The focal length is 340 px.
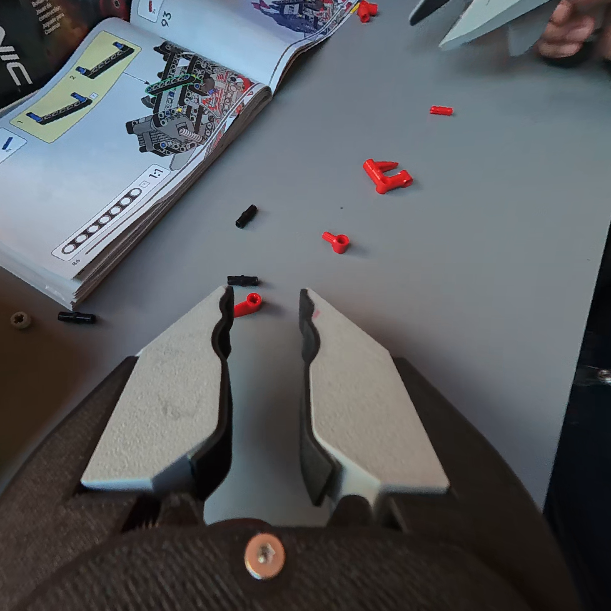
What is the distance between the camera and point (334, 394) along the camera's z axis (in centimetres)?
8.3

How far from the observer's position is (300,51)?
0.829 ft

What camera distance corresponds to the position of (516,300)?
0.206 meters

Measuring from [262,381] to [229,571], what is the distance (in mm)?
114

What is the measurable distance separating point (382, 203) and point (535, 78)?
7.82 inches

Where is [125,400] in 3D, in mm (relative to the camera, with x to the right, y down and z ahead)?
(-44, 23, 74)

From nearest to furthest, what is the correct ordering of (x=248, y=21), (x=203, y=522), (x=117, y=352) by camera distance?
1. (x=203, y=522)
2. (x=117, y=352)
3. (x=248, y=21)

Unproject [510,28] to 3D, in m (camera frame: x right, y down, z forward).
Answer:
(0.131, -0.180, 0.249)

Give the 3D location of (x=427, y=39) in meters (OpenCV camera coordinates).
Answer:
(0.097, -0.220, 0.307)

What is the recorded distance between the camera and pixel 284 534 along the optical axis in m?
0.050

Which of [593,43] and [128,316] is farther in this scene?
[593,43]

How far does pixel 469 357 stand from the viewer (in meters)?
0.184

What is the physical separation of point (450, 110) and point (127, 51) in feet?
0.749

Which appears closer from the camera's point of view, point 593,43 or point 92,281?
point 92,281

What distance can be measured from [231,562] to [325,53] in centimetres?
33.1

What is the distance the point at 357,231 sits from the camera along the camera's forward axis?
0.683 ft

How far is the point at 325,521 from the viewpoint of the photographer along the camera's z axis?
138 mm

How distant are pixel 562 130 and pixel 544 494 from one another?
25.9cm

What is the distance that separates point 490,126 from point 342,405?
0.273 meters

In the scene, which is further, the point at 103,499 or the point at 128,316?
the point at 128,316

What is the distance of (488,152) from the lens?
257mm

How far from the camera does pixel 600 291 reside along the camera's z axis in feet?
0.933

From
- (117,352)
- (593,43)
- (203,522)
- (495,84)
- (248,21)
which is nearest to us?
(203,522)
